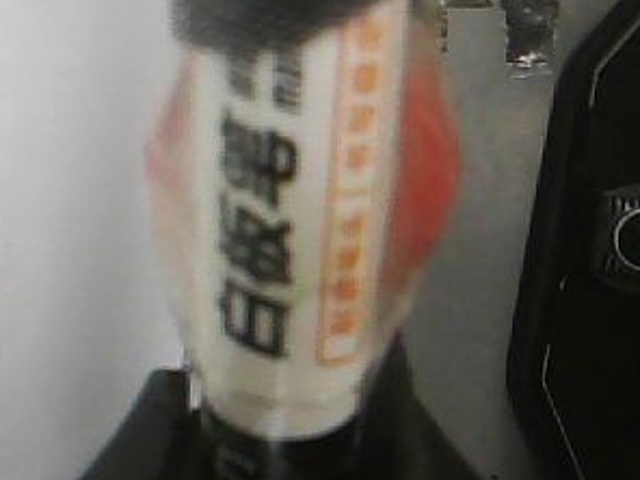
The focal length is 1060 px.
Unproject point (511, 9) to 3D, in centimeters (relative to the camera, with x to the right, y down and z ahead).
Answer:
(18.3, -22.1, 102.1)

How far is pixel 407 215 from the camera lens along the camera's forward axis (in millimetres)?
101

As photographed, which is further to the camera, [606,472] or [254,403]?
[606,472]

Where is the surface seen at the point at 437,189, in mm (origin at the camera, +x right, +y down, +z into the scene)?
(12, -5, 106)

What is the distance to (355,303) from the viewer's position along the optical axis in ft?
0.314

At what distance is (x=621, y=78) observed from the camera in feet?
2.991

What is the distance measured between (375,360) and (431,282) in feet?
3.084

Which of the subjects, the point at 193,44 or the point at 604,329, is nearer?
the point at 193,44

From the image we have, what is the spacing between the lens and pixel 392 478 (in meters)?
0.098

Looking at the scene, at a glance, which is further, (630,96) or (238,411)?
(630,96)

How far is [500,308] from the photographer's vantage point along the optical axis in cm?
103.3

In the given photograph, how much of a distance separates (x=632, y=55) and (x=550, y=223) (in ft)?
0.536

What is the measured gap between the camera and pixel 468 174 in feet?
3.382

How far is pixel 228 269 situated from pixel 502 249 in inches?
37.57

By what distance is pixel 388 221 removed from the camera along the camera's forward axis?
0.314 feet

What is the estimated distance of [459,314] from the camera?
103.7 centimetres

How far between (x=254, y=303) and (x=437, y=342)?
95.8 centimetres

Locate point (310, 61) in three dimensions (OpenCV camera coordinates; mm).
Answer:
(-1, -14, 83)

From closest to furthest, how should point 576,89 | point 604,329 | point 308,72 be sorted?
point 308,72
point 604,329
point 576,89

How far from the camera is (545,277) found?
950mm

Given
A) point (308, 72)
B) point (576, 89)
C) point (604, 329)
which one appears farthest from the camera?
point (576, 89)

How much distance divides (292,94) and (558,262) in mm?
877
